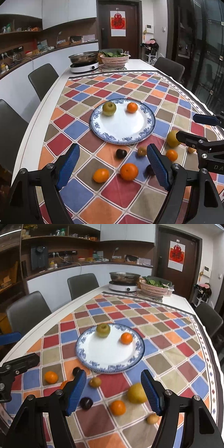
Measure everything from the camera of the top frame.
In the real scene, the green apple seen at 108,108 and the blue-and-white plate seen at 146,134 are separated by 0.145 m, point to point.
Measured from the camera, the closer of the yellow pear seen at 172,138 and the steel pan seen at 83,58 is the yellow pear.
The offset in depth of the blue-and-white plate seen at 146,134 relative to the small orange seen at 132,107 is -0.077 m.
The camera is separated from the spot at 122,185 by 0.193 m.
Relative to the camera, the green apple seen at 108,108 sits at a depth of 0.344 m.
